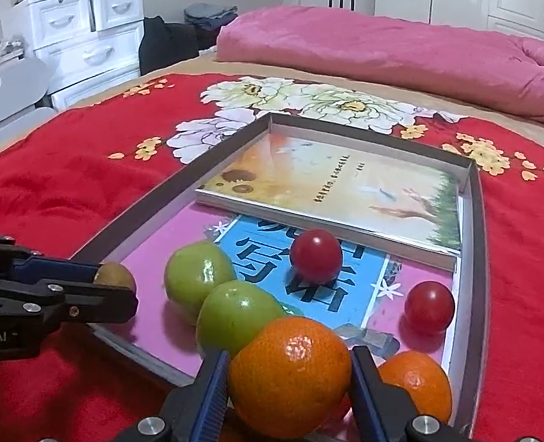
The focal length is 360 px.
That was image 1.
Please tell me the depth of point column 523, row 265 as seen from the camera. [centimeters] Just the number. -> 21.8
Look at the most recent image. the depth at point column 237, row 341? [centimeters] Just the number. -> 13.6
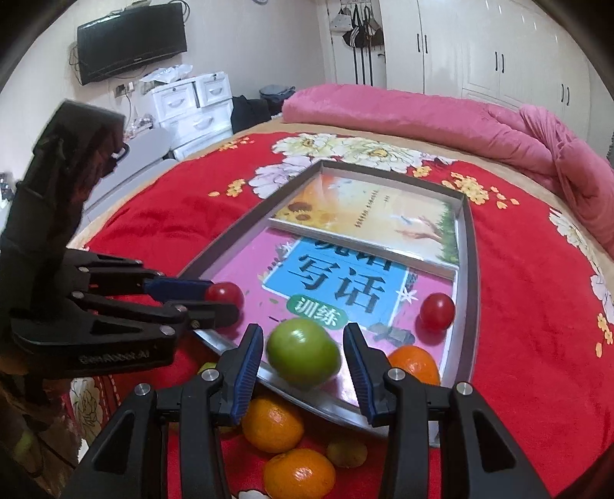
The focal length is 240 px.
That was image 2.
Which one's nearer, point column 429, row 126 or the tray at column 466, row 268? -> tray at column 466, row 268
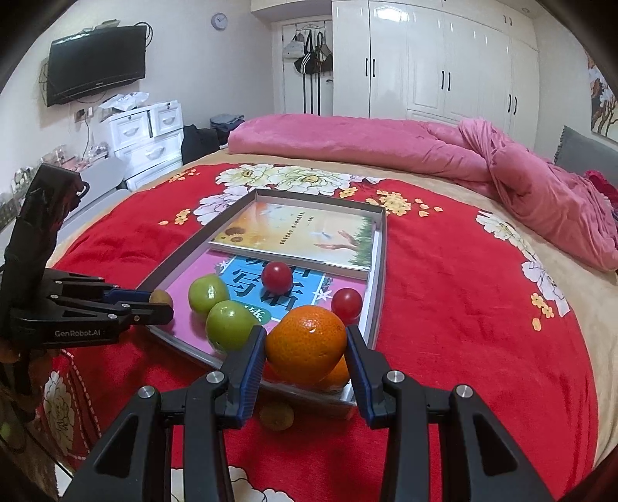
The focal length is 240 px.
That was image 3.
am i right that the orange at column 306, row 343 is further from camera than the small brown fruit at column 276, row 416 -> nope
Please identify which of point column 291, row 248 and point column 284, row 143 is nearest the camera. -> point column 291, row 248
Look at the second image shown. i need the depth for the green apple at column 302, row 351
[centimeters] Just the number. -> 11.3
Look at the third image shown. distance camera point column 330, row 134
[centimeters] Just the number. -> 67.0
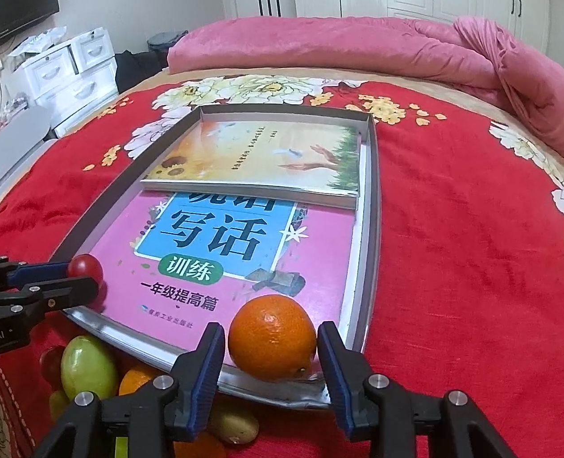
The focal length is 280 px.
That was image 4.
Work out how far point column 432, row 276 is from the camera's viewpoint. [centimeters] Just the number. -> 16.2
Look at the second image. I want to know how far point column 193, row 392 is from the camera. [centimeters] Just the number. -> 6.5
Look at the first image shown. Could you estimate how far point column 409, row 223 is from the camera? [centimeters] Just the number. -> 24.7
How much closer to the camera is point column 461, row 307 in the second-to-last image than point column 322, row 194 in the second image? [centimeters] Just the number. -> 7.7
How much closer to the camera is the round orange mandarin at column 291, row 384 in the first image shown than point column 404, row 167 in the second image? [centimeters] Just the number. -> 25.8
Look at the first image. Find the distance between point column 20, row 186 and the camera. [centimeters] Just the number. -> 32.8
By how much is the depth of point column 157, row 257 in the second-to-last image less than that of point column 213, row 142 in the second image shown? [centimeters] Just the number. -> 96.2
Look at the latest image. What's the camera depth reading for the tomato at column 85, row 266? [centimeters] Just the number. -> 14.9
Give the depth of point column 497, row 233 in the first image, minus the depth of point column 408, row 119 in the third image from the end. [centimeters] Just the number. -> -25.1
